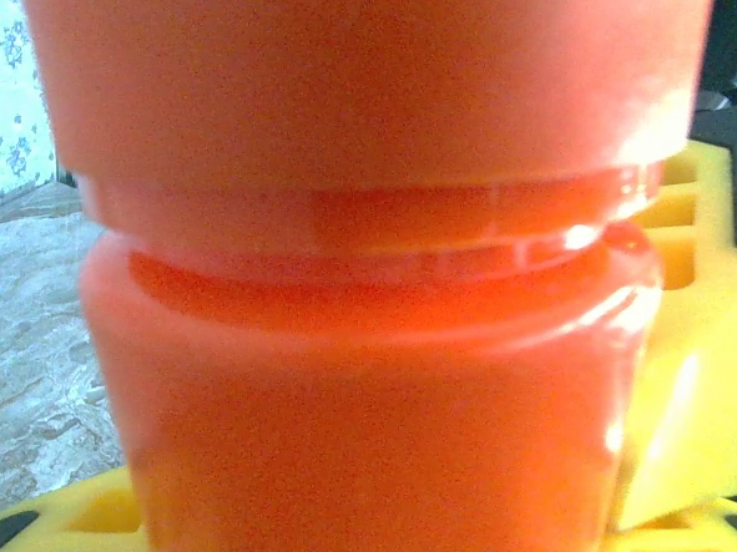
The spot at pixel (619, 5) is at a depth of 4 cm.
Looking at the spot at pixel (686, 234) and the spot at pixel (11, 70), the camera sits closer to the spot at pixel (686, 234).
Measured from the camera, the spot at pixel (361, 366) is 4 cm away.
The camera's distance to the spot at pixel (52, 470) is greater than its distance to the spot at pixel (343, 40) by 30 cm.
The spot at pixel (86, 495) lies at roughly 7 cm from the camera.
